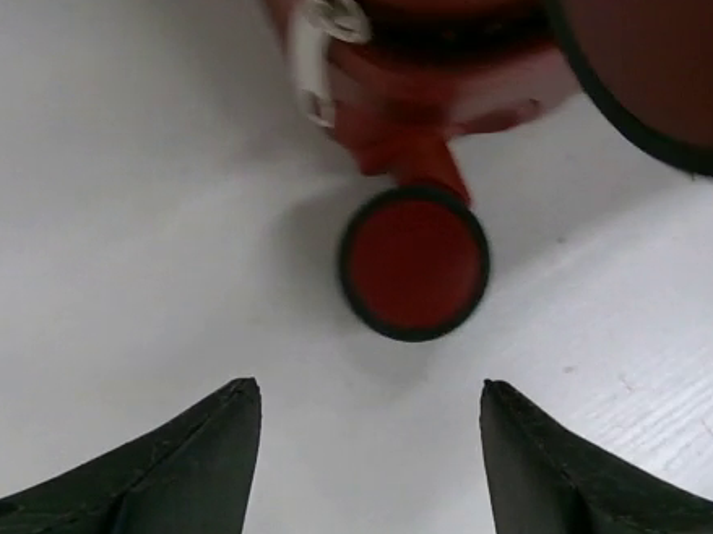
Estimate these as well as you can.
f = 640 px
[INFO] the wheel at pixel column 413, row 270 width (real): 0.052 m
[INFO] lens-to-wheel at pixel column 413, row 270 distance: 0.218 m
